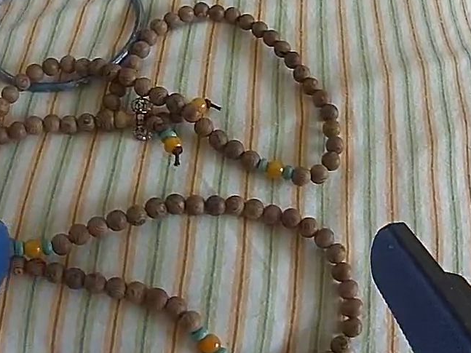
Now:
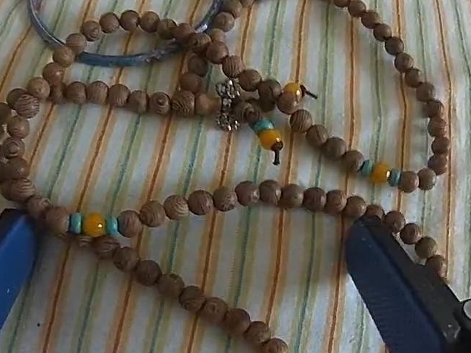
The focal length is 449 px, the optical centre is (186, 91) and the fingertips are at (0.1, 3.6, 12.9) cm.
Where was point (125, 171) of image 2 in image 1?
[58, 183]
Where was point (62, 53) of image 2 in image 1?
[8, 90]
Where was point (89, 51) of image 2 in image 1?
[28, 85]
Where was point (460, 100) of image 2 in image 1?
[357, 102]
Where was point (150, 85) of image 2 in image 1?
[79, 107]
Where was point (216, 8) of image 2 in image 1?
[135, 38]
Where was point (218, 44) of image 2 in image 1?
[131, 70]
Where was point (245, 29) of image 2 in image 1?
[161, 54]
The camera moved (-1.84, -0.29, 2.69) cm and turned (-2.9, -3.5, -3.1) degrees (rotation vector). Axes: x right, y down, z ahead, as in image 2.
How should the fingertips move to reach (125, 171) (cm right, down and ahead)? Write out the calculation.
In image 1: (58, 183)
Lens distortion: too large to triangulate
Depth by eye ≈ 12.4 cm
Right of the camera = (x - centre x) · depth / focal length = (125 - 186) · 12.4 / 449 = -1.7 cm
Down from the camera = (y - centre y) · depth / focal length = (171 - 91) · 12.4 / 449 = 2.2 cm
Offset = (right, down, depth) - fingertips = (-1.7, 2.2, 12.4) - (0.1, 3.6, 12.9) = (-1.8, -1.4, -0.5) cm
If I closed now, would that point be between the fingertips? maybe
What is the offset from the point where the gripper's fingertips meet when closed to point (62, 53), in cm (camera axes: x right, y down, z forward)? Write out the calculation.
In image 1: (8, 90)
Lens distortion: too large to triangulate
Depth by eye ≈ 13.9 cm
Right of the camera = (x - centre x) · depth / focal length = (62 - 186) · 13.9 / 449 = -3.8 cm
Down from the camera = (y - centre y) · depth / focal length = (53 - 91) · 13.9 / 449 = -1.2 cm
Offset = (right, down, depth) - fingertips = (-3.8, -1.2, 13.9) - (0.1, 3.6, 12.9) = (-3.9, -4.8, 1.0) cm
If I closed now, would that point be between the fingertips? no
